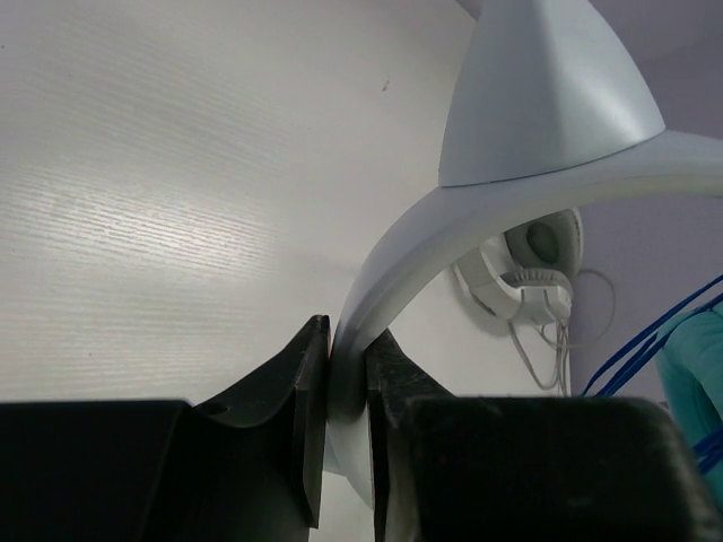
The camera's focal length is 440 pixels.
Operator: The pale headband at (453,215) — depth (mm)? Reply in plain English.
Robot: In camera coordinates, the pale headband at (453,215) has a depth of 91 millimetres.
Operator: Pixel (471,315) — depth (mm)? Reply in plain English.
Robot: In camera coordinates, pixel (471,315) has a depth of 530 millimetres.
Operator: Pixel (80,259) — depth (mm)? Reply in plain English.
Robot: In camera coordinates, pixel (80,259) has a depth of 248 millimetres.
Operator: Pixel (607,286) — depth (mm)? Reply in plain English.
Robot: In camera coordinates, pixel (607,286) has a depth of 716 millimetres.
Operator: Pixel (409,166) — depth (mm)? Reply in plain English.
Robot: In camera coordinates, pixel (409,166) has a depth of 473 millimetres.
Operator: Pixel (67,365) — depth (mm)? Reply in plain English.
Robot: In camera coordinates, pixel (67,365) has a depth of 238 millimetres.
